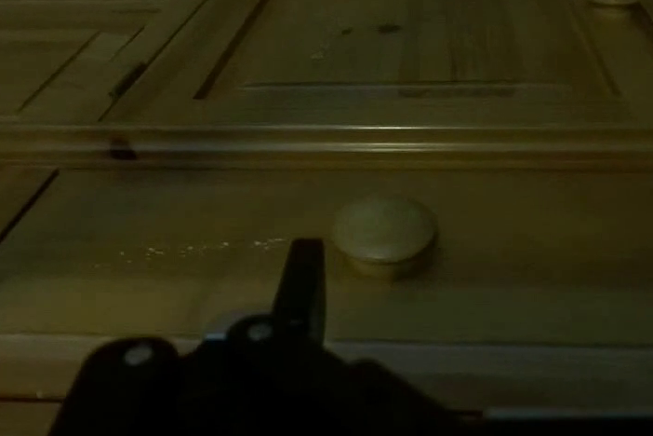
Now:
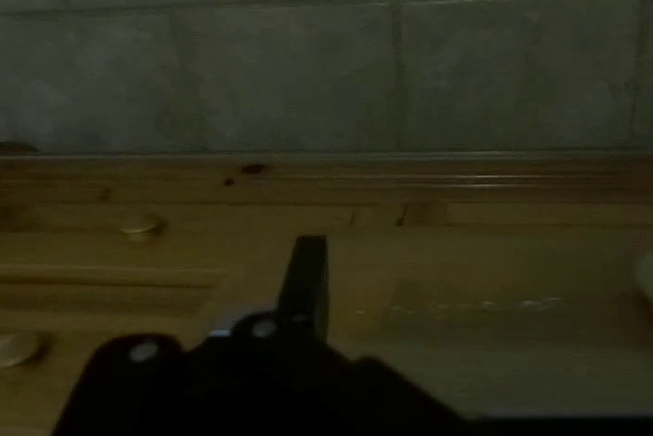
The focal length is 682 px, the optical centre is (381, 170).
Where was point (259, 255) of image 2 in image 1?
out of view
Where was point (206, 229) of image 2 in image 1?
out of view
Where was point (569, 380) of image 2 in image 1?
[372, 59]
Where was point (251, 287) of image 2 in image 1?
[52, 12]
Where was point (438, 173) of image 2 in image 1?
out of view
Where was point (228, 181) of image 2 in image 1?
out of view
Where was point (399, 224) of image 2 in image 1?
out of view
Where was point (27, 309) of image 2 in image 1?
out of view
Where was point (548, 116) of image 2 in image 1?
out of view
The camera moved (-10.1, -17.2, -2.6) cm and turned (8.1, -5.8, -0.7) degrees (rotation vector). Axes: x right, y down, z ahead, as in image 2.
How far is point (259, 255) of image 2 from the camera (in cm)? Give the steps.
In image 1: out of view, so can't triangulate
Estimated depth ≈ 73.7 cm
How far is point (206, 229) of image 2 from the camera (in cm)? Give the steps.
In image 1: out of view, so can't triangulate
Estimated depth ≈ 79.7 cm
